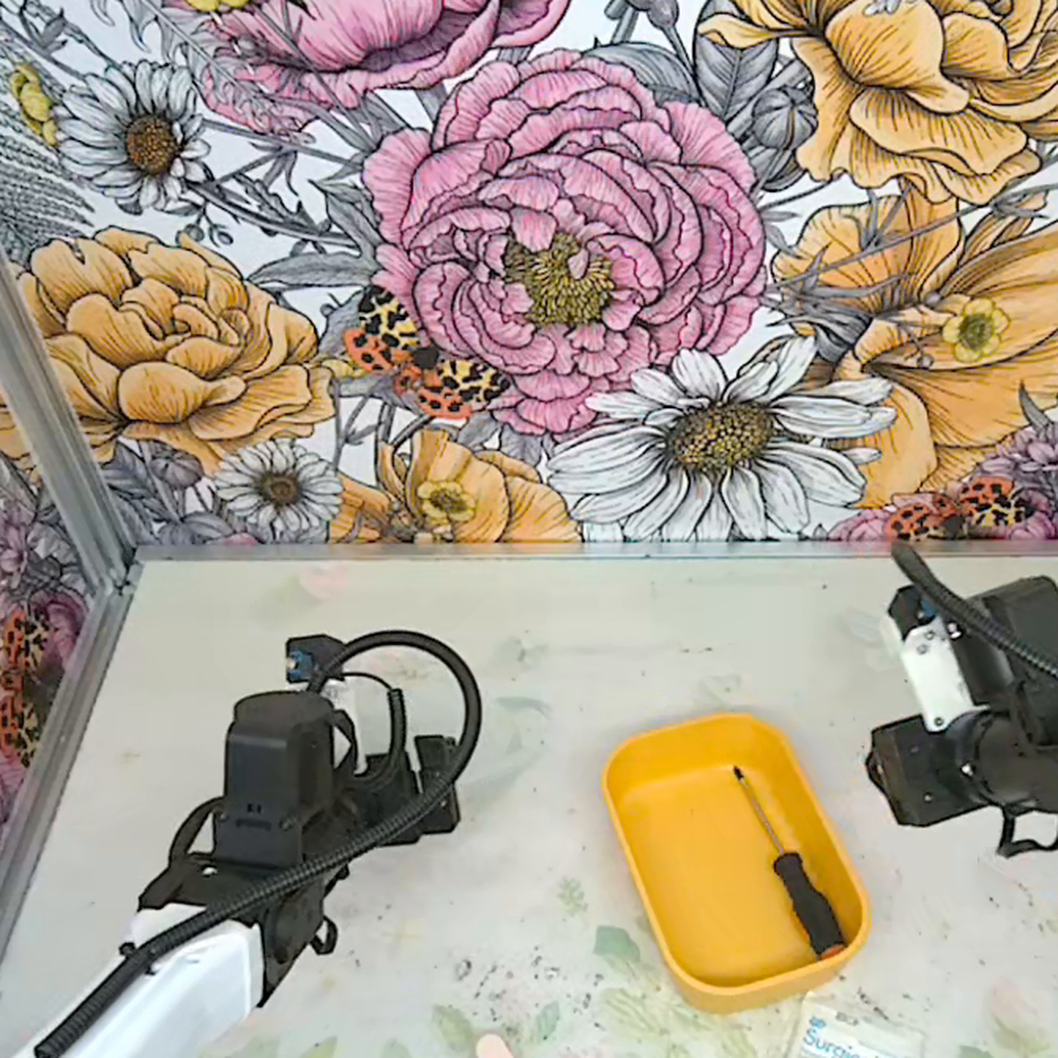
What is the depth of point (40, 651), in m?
1.141
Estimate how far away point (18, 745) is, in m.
1.110
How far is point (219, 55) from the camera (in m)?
0.901
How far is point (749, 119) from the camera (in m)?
0.942
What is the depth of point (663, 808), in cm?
103.5
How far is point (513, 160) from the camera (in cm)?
96.3
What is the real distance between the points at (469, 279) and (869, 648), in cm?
50.8
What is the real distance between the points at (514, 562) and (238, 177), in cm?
44.7
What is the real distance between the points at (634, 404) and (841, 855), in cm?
47.3
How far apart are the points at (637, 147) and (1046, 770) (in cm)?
61.8
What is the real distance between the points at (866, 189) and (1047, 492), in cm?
41.0
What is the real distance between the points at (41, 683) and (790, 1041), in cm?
78.3
